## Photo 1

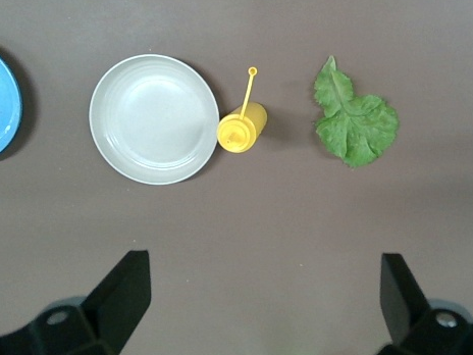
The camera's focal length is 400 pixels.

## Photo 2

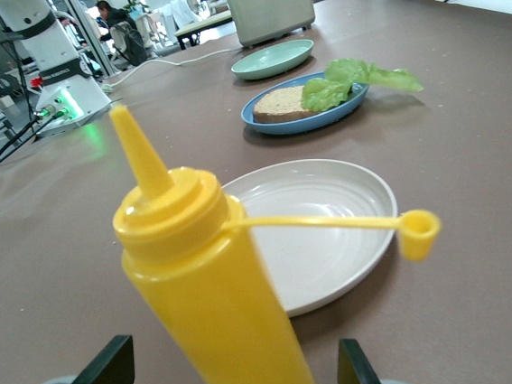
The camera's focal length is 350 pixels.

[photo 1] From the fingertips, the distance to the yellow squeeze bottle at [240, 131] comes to 11.9 in.
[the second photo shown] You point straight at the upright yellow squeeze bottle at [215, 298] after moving 0.2 in left and 1.6 in up.
